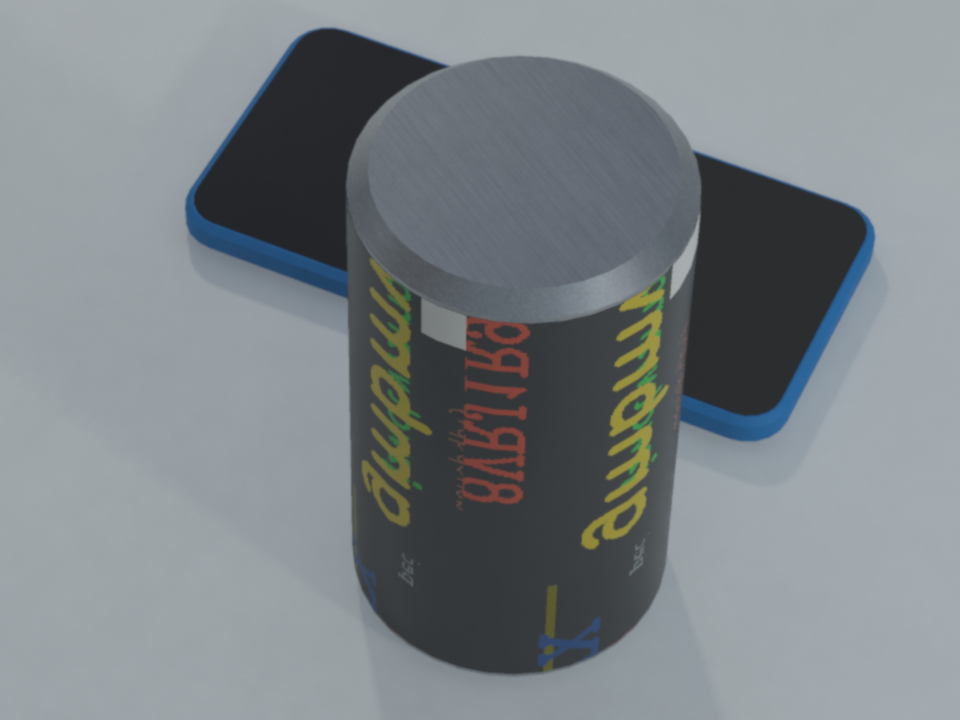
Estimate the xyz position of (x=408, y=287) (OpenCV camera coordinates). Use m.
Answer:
(-0.013, -0.013, 0.650)

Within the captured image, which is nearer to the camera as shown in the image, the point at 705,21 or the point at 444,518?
the point at 444,518

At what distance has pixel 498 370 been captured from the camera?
657 millimetres

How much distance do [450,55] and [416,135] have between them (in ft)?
0.61

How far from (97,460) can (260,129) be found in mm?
96

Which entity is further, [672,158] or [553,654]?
[553,654]

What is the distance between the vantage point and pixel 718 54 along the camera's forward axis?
852 mm

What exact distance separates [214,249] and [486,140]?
154 mm

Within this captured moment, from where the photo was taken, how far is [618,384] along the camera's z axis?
66.8 cm

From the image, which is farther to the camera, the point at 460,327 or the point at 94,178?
the point at 94,178

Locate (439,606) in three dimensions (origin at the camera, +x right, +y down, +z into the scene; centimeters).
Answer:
(-0.8, 5.0, 72.0)

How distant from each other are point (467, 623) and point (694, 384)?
8.9 centimetres

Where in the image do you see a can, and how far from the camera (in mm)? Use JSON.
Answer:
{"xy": [517, 358], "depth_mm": 654}

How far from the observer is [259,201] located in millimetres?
809

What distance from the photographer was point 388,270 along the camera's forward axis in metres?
0.65

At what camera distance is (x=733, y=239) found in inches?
31.66

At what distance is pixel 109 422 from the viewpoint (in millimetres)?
779

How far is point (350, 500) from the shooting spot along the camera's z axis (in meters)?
0.77
